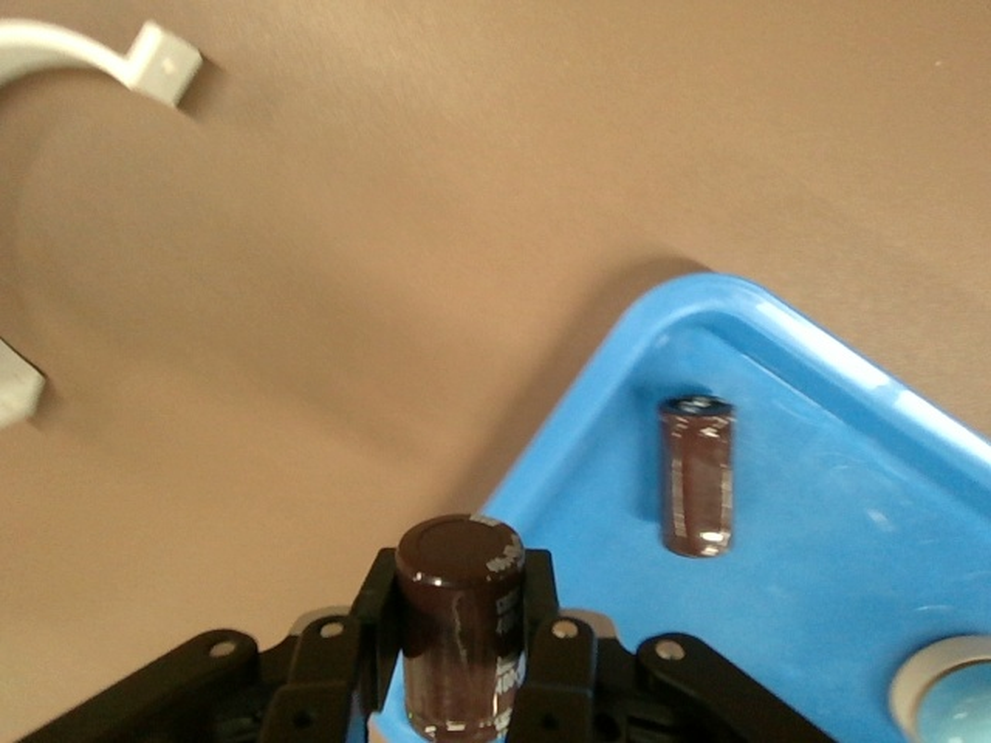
How far is the white curved clip at <160, 65> located from the small electrolytic capacitor at <697, 421>?
[A] 250 millimetres [B] 467 millimetres [C] 874 millimetres [D] 134 millimetres
[A] 250 millimetres
Can you estimate how long the small electrolytic capacitor at <697, 421> is?
[A] 29 millimetres [B] 64 millimetres [C] 141 millimetres [D] 13 millimetres
[B] 64 millimetres
Is the small electrolytic capacitor at <697, 421> small enough across to fit a 10 millimetres opening?
[A] Yes [B] No
[B] No
depth of the white curved clip at <160, 65>
[A] 394 millimetres [B] 1139 millimetres [C] 670 millimetres [D] 232 millimetres
[D] 232 millimetres
The dark brown capacitor at <459, 564> — depth?
[A] 278 millimetres [B] 64 millimetres [C] 133 millimetres
[C] 133 millimetres
Can you tell how far the small electrolytic capacitor at <697, 421> is from the camera?
[A] 163 millimetres [B] 229 millimetres
[B] 229 millimetres
